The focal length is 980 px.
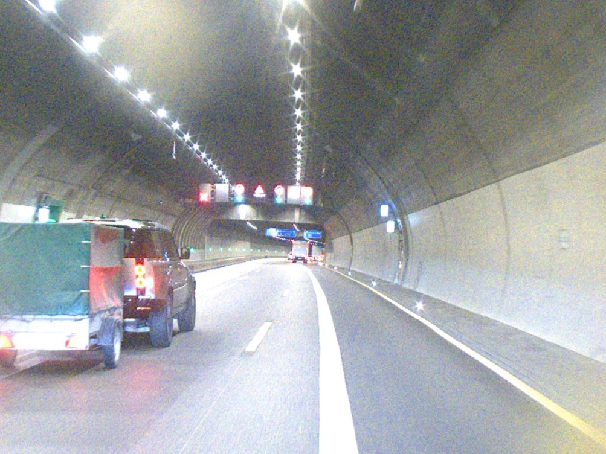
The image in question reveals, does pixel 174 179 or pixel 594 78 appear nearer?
pixel 594 78

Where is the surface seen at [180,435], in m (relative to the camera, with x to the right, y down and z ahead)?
(-1.01, 1.66, 8.14)

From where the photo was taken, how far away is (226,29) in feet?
100

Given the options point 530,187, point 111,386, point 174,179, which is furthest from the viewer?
point 174,179

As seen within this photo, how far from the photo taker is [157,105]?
147 ft

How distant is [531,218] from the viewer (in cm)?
1924

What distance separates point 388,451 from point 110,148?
4269 cm

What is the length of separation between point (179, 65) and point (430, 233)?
11.1m

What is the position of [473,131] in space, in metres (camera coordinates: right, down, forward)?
(3.80, -2.04, 21.68)

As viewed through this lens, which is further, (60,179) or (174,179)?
(174,179)

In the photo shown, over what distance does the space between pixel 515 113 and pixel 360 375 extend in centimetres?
725

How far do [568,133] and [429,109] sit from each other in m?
9.48

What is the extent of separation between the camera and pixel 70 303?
35.7ft

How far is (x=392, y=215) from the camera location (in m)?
46.6

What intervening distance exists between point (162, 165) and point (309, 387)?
172 feet

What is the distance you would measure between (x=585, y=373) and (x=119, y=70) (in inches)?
1034

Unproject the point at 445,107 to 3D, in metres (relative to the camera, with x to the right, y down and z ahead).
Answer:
(3.33, -2.65, 22.69)

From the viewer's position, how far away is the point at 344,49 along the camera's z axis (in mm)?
26567

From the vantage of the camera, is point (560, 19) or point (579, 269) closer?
point (560, 19)

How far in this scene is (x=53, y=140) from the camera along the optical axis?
40116 mm

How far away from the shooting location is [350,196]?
2537 inches

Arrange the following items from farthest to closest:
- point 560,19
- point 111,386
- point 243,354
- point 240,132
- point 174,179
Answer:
point 174,179 > point 240,132 > point 243,354 > point 560,19 > point 111,386

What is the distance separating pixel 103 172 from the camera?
170ft
